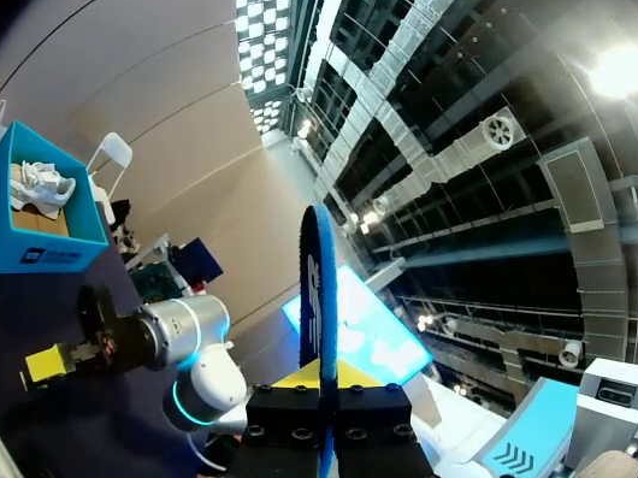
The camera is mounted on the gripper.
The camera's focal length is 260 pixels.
[request] camera to point (173, 305) distance pls
Use metres.
[reply] 0.34
[request] Less than 2 m from the camera: is that where point (366, 101) is? Answer yes or no.
[reply] No
[request] For point (242, 340) and point (483, 193), which is farther from the camera?
[reply] point (483, 193)
[request] For point (538, 192) and point (456, 336), whose distance to the camera is larger?
[reply] point (456, 336)
[request] What's the distance to point (402, 279) from the camera position (metres)?
[reply] 7.60
[request] How distant is point (456, 336) from point (242, 340) (metres)?
[reply] 6.64
